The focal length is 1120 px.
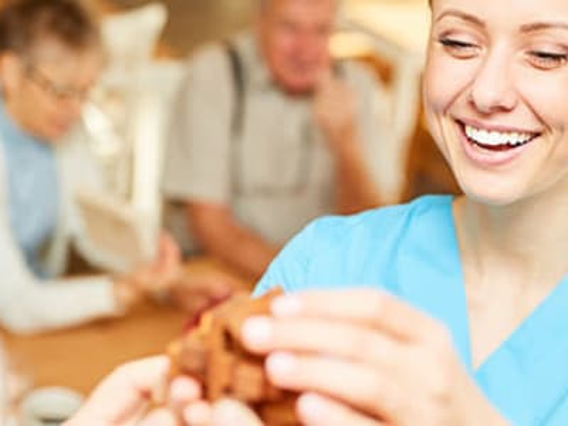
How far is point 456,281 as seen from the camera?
58cm

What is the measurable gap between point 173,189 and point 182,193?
0.02 meters

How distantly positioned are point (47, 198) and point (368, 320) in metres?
1.33

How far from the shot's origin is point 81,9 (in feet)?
5.27

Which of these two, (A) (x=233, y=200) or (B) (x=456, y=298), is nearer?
(B) (x=456, y=298)

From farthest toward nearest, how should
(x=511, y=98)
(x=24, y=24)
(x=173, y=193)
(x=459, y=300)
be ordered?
(x=173, y=193) > (x=24, y=24) > (x=459, y=300) > (x=511, y=98)

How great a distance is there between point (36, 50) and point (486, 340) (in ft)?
3.63

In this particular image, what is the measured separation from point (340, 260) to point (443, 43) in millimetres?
135

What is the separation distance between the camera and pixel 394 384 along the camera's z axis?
39 centimetres

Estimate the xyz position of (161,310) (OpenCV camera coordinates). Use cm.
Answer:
(-16, 12, 142)

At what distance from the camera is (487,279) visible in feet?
1.89

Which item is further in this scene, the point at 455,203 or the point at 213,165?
the point at 213,165

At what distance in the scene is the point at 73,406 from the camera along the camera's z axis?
3.56 ft

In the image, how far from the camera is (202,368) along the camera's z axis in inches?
16.6

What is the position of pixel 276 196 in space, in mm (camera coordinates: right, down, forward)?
(-12, -26, 1802)

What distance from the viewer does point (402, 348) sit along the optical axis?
389 millimetres

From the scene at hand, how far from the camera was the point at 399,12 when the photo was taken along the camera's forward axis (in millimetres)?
3056

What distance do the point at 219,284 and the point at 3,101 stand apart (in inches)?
18.3

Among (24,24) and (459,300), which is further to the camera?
(24,24)

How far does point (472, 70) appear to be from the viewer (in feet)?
1.59

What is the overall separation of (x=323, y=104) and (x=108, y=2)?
2036 millimetres

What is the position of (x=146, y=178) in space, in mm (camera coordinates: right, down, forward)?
(-297, -75, 2430)

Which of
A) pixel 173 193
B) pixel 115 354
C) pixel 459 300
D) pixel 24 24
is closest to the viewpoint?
pixel 459 300
